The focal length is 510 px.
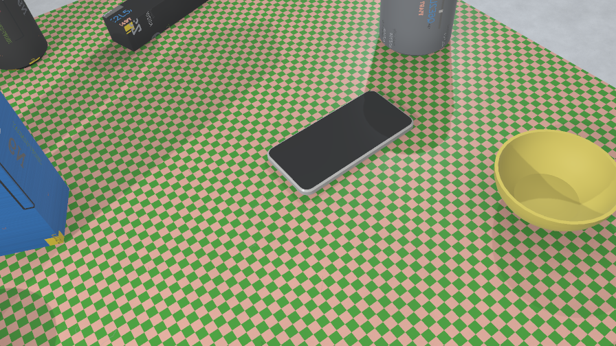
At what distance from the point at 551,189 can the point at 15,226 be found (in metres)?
0.49

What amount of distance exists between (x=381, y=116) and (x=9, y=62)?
47.2cm

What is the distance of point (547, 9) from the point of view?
178.4 cm

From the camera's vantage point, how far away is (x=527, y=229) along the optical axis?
1.517 ft

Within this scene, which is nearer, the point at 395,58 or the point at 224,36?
the point at 395,58

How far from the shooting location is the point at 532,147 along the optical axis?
49.3 centimetres

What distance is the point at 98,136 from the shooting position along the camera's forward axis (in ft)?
1.89

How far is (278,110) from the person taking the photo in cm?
58.3

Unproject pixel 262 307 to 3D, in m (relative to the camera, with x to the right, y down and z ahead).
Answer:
(-0.038, 0.114, 0.432)

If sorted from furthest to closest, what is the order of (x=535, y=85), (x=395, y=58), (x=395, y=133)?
1. (x=395, y=58)
2. (x=535, y=85)
3. (x=395, y=133)

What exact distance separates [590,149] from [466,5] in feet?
0.98

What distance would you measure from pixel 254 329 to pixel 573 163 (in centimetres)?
33.3

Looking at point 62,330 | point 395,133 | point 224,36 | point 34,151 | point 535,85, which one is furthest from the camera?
point 224,36

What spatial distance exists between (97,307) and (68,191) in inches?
5.62

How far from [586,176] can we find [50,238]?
50.2cm

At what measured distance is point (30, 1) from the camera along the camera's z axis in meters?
2.05

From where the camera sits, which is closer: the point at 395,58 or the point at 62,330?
the point at 62,330

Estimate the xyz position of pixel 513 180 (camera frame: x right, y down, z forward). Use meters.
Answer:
(0.196, 0.007, 0.489)

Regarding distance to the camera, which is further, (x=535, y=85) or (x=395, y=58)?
(x=395, y=58)

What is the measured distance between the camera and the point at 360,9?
69.7 centimetres

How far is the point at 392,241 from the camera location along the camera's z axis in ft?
1.52

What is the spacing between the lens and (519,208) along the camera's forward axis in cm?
43.4

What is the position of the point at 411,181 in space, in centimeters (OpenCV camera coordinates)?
(10.2, 0.8, 50.6)
